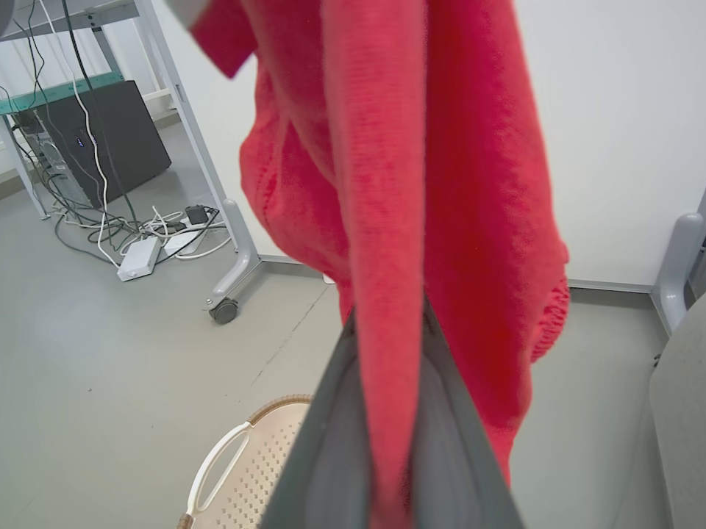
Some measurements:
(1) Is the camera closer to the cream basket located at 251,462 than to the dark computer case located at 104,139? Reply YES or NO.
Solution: YES
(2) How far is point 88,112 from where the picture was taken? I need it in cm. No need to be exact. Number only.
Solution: 154
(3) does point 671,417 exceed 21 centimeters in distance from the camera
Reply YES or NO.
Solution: YES
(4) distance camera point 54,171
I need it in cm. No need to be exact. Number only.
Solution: 162
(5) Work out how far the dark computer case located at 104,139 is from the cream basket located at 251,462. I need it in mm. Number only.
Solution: 1686
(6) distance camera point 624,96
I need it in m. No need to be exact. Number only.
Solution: 0.48
